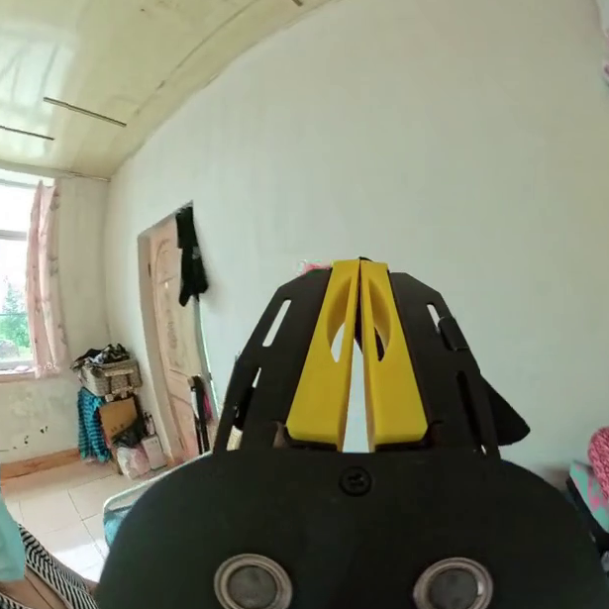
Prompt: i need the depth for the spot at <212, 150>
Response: Roughly 1.7 metres.

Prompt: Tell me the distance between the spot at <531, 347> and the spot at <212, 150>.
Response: Roughly 2.1 metres.

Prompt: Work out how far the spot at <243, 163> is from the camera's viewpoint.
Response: Roughly 1.5 metres.

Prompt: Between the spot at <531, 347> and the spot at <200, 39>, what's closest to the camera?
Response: The spot at <531, 347>.

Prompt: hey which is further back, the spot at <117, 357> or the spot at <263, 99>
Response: The spot at <117, 357>.

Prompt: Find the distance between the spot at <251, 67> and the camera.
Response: Roughly 1.5 metres.

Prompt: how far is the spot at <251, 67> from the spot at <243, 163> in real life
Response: Roughly 0.8 metres.

